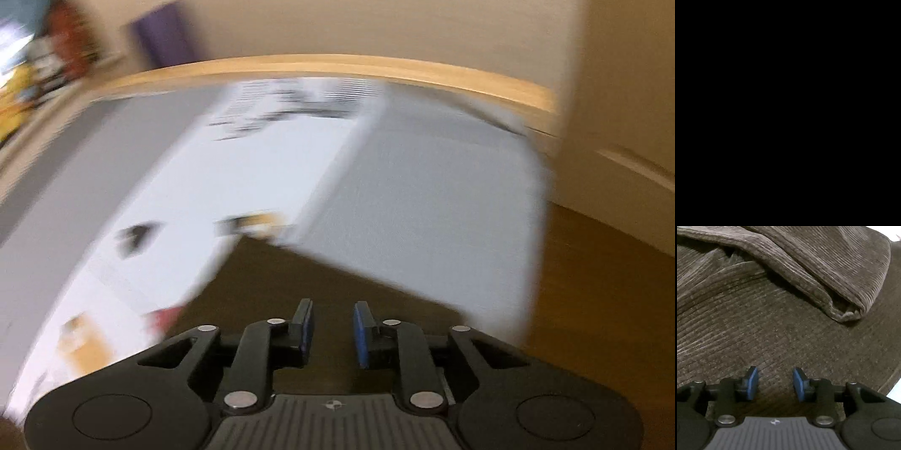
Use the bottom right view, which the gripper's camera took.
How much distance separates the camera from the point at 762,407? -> Its depth is about 142mm.
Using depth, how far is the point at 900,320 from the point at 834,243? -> Around 156mm.
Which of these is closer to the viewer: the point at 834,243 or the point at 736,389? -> Closer: the point at 736,389
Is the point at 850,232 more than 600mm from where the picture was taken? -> No
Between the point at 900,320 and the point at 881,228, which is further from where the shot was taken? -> Probably the point at 881,228.
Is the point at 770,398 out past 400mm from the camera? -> No
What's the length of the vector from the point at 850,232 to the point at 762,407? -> ~318mm
